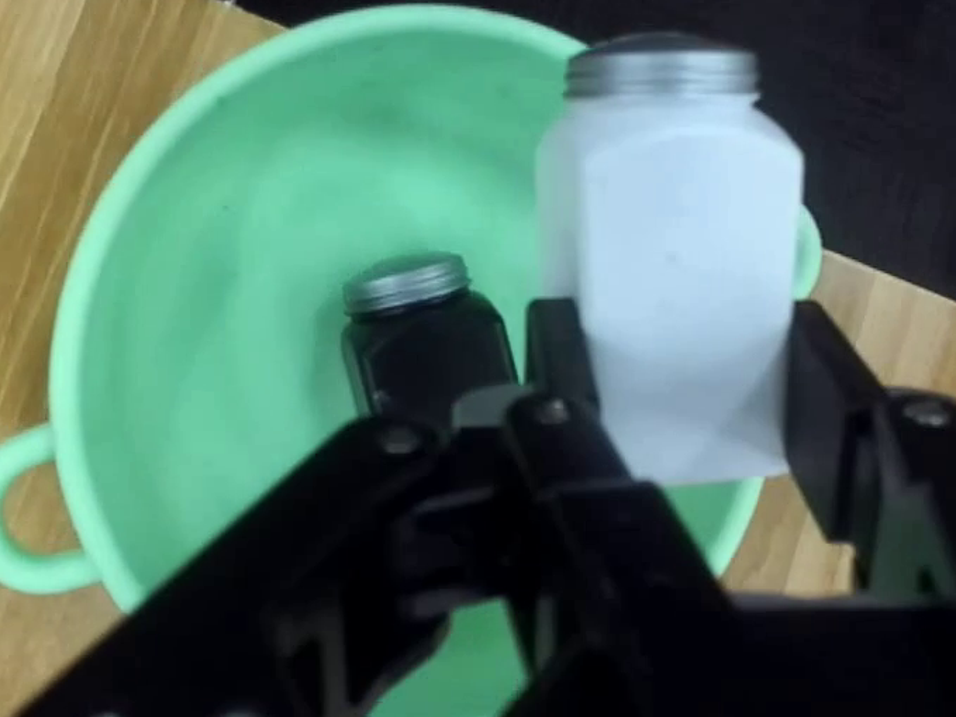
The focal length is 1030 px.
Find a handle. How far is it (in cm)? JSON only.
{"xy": [35, 572], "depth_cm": 20.8}
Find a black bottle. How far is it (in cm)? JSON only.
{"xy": [423, 343], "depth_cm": 23.5}
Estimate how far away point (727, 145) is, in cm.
15.4
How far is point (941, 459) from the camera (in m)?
0.114
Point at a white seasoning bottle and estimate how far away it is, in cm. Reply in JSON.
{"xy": [668, 159], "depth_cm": 15.3}
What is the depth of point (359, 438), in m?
0.119
